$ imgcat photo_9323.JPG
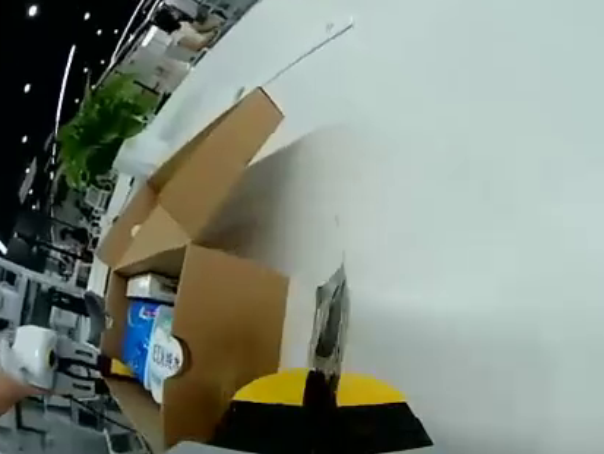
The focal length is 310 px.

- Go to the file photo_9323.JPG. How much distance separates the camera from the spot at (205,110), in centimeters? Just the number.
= 64.3
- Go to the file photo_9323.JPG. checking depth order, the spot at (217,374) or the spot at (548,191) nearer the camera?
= spot at (548,191)
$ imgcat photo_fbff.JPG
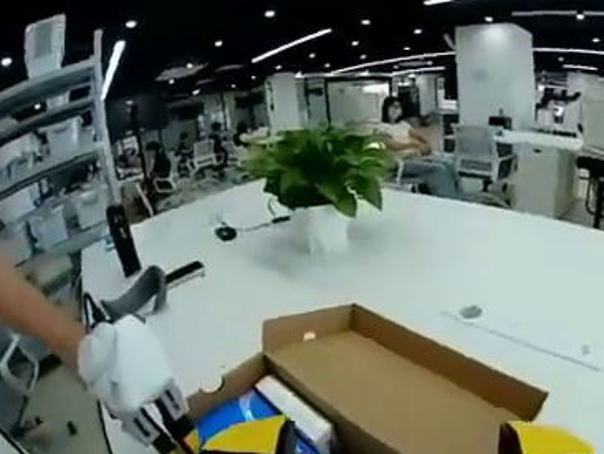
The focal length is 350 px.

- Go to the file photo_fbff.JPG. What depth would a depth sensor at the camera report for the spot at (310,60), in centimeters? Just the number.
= 577.7
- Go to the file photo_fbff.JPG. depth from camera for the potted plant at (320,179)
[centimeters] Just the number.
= 79.1
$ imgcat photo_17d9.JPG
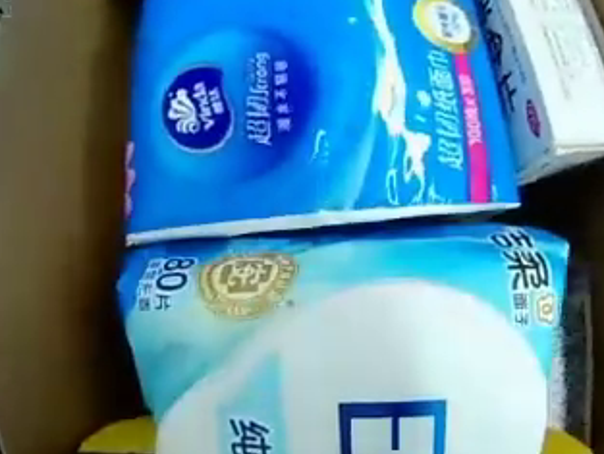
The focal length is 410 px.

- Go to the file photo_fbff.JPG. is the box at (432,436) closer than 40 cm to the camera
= yep
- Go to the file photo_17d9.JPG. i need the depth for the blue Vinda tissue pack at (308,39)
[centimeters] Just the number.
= 8.7
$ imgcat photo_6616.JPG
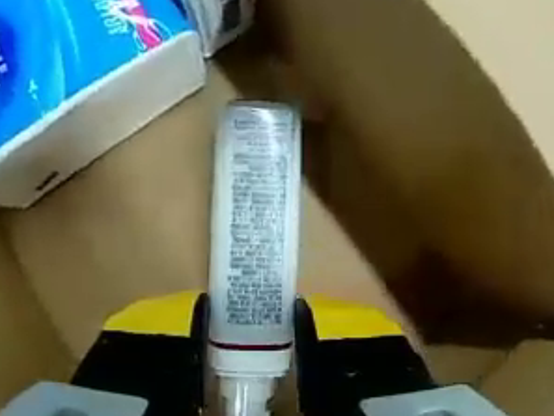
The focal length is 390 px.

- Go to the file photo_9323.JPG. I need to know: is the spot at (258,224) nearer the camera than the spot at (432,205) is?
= nope
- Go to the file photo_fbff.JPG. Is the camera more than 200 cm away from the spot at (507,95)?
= yep
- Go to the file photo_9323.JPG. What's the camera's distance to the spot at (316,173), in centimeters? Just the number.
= 27.6
